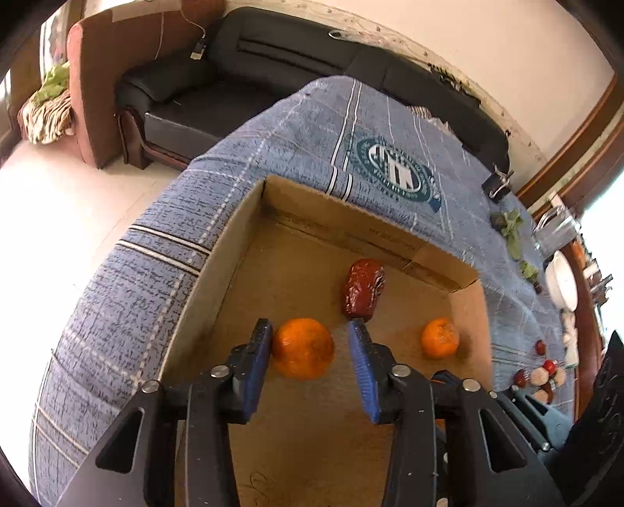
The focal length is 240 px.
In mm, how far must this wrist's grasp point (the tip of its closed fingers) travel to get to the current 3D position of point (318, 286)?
33

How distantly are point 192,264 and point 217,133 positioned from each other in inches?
32.20

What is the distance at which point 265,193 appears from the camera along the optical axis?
0.150 metres

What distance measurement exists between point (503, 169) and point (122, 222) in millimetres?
2022

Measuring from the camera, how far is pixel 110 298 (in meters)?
0.104

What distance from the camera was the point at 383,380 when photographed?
72mm

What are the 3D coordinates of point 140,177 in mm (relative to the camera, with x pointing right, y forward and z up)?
(-900, 973, 451)

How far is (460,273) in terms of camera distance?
18.1 cm

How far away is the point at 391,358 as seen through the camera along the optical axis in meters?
0.084

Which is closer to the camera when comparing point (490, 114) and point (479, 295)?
point (479, 295)

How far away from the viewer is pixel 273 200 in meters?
0.155

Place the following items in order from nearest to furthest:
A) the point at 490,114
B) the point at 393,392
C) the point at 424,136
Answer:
the point at 393,392 → the point at 424,136 → the point at 490,114

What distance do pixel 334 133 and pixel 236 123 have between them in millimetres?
734

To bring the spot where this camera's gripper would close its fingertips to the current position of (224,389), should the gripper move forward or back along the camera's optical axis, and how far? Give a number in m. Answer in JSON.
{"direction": "back", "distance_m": 0.060}

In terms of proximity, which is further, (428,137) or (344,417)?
(428,137)

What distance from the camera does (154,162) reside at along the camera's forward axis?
3.422 ft

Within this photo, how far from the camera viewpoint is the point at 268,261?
0.154 meters

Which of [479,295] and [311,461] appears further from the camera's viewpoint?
[479,295]

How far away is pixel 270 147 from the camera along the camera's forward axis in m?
0.204

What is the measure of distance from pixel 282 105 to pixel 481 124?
49.18 inches

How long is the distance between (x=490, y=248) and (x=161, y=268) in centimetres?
40.0

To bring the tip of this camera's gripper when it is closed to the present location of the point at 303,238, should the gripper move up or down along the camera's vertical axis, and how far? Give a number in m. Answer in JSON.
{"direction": "up", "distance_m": 0.052}

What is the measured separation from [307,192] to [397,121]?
37.3cm

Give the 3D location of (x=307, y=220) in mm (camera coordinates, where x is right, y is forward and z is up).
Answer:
(-2, 165, 29)

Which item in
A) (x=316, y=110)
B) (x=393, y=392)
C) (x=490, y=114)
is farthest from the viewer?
(x=490, y=114)

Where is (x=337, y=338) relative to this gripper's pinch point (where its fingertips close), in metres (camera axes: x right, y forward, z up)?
(0.017, 0.014, -0.013)

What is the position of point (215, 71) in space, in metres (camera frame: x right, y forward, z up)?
(-0.511, 0.909, 1.028)
